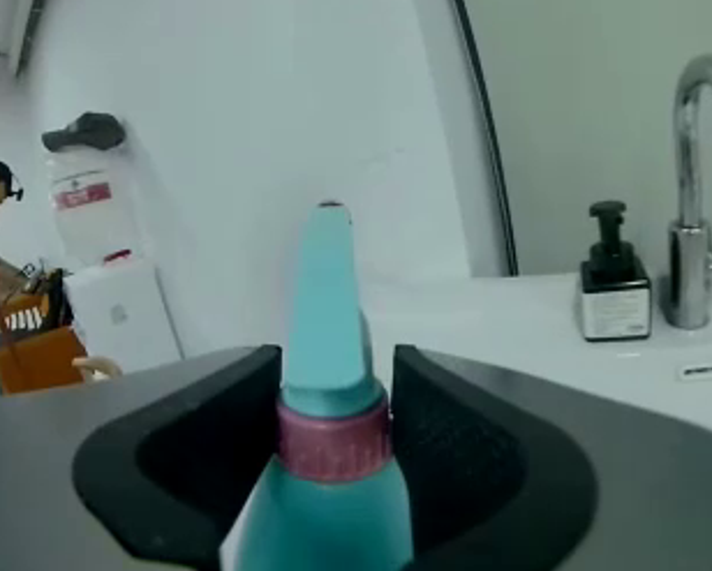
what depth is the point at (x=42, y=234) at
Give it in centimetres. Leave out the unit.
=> 235.7
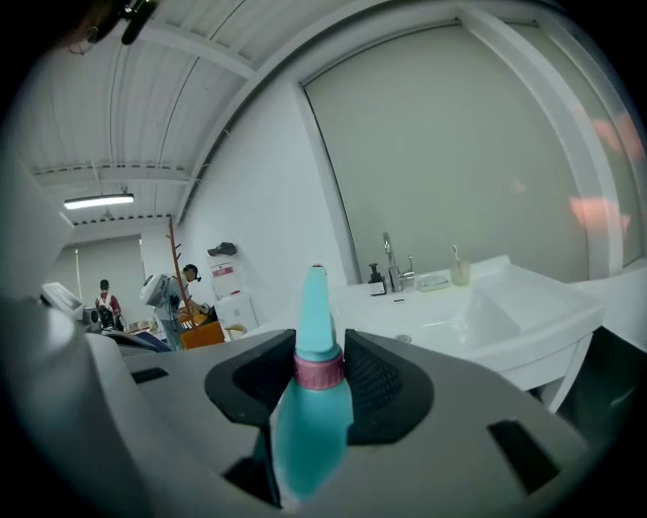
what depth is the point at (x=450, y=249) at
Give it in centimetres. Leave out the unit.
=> 62.6
